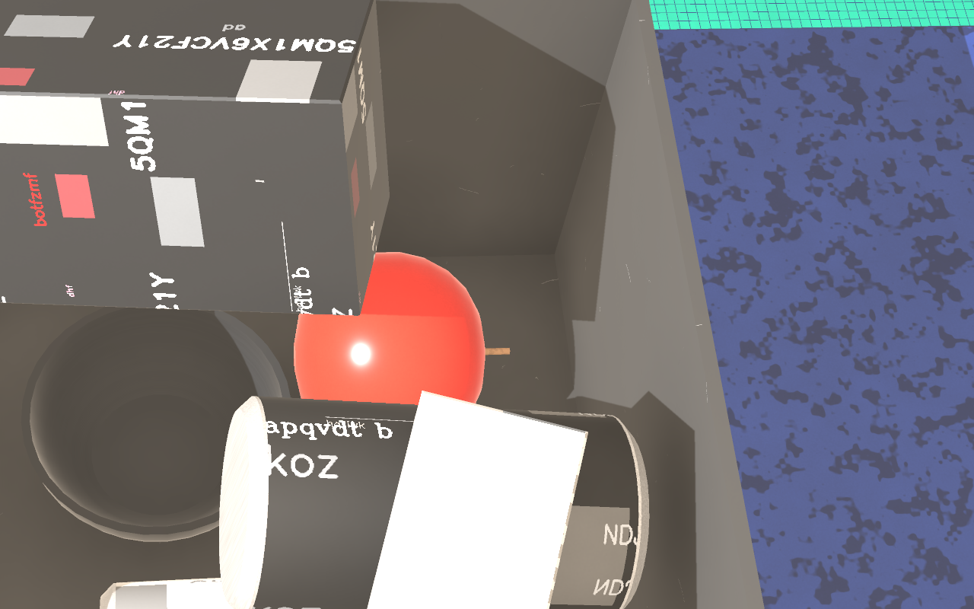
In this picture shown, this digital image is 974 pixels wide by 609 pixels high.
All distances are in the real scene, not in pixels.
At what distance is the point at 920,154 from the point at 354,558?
0.397m

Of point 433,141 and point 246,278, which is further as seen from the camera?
point 433,141

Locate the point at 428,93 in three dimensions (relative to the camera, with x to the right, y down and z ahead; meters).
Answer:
(-0.021, -0.076, 0.666)

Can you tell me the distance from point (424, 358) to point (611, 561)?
0.131 m

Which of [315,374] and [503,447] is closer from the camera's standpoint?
[503,447]

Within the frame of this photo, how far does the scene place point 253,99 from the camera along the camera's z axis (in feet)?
1.751

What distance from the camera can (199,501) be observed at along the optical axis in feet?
2.264

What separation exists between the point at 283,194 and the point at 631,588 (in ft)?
0.520

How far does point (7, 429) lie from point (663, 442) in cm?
25.6

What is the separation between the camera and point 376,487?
0.537 metres

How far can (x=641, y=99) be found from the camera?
623 millimetres

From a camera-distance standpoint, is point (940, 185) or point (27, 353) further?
point (940, 185)

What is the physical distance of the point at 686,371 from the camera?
1.889 ft

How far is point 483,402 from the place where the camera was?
2.400ft

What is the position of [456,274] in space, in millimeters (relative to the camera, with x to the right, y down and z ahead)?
(-13, -12, 760)

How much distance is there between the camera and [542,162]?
712 millimetres

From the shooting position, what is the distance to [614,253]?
0.666 meters
